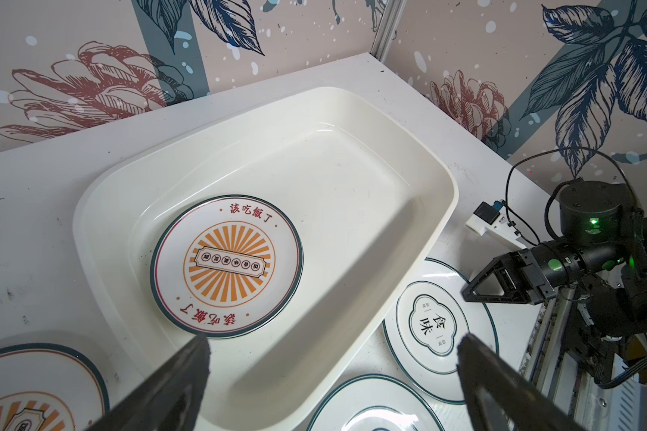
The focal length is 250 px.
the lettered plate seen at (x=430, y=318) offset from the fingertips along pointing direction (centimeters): 19.9
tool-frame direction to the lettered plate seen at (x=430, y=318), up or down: down
